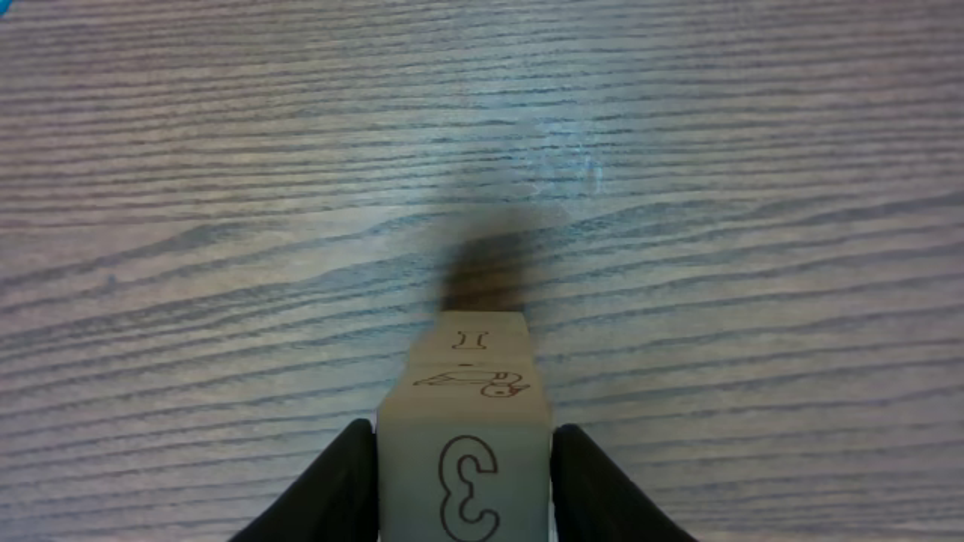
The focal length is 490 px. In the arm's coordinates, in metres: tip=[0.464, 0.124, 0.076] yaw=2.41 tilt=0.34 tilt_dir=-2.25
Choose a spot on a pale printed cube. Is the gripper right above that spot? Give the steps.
Pale printed cube: at (463, 450)
Where the gripper would land: (476, 448)
Gap right in the picture ≈ -0.002 m
Gap up in the picture ≈ 0.005 m
Picture right, in the arm's axes = (cos(yaw), sin(yaw)) = (cos(2.41), sin(2.41)) = (-0.744, 0.668)
Picture up, in the arm's axes = (-sin(yaw), cos(yaw)) = (-0.668, -0.744)
Move = gap right · picture right + gap up · picture up = -0.002 · (-0.744, 0.668) + 0.005 · (-0.668, -0.744) = (-0.002, -0.005) m
Goal = tip + move = (0.464, 0.124) + (-0.002, -0.005) = (0.462, 0.119) m
Distance to move = √((-0.002)² + (-0.005)²) = 0.005 m
Lined up (within 0.02 m)? 0.005 < 0.02, so yes
